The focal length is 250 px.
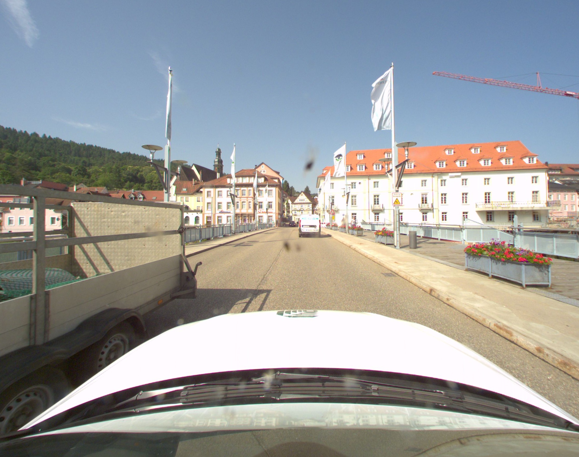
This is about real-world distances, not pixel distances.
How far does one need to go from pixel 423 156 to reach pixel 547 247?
49997 millimetres

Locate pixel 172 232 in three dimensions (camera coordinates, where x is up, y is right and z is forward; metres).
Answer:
(-0.06, -1.86, 4.02)

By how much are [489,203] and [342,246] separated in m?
48.1

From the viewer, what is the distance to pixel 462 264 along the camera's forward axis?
7.14m

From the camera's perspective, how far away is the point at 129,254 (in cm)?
409

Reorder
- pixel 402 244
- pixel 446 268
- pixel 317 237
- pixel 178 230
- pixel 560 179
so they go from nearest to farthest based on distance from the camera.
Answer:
pixel 178 230 < pixel 446 268 < pixel 402 244 < pixel 317 237 < pixel 560 179

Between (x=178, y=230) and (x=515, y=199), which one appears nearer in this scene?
(x=178, y=230)

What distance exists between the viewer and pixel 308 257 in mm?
9279

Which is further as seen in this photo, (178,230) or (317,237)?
(317,237)

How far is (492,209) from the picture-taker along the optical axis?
43541 mm

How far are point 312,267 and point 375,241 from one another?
8.57 metres

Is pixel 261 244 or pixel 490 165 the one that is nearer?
pixel 261 244

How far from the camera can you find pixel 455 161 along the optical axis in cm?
4921

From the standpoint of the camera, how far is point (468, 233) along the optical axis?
508 inches

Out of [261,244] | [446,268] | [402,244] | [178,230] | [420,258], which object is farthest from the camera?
[261,244]

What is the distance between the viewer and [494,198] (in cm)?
4574

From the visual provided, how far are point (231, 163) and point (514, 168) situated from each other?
51.1 m

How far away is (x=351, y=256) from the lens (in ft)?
31.7

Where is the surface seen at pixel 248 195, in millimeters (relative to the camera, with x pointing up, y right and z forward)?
(8259, -10163, 62496)

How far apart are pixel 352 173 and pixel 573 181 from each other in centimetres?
6984

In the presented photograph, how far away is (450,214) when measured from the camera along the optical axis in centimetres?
4760

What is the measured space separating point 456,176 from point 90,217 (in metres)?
56.3

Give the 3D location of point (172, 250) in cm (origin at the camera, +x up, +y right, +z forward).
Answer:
(-33, -185, 402)
